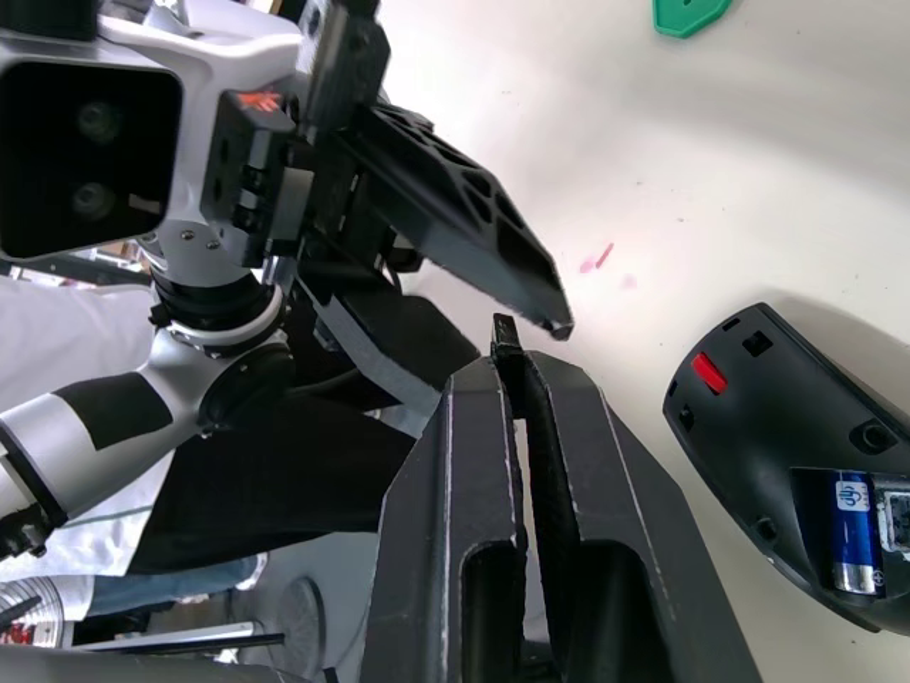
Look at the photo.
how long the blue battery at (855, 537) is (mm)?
I'd say 34 mm.

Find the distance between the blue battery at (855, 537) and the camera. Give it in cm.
It's about 16.0 cm away.

